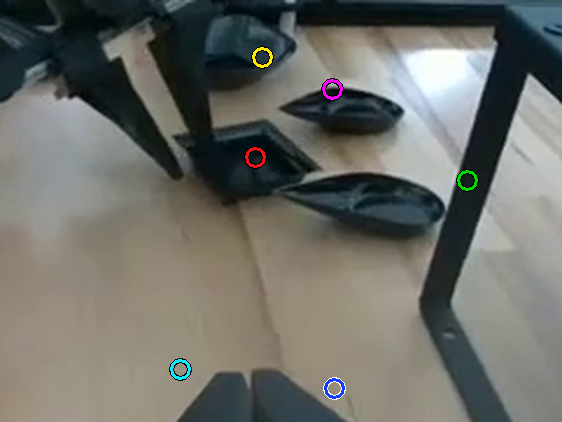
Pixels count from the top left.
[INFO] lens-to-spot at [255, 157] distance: 42.6 centimeters.
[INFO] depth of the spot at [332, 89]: 50.9 centimeters.
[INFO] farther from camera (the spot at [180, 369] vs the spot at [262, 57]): The spot at [262, 57].
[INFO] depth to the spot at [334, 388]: 30.2 centimeters.
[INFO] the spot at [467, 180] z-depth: 31.5 centimeters.
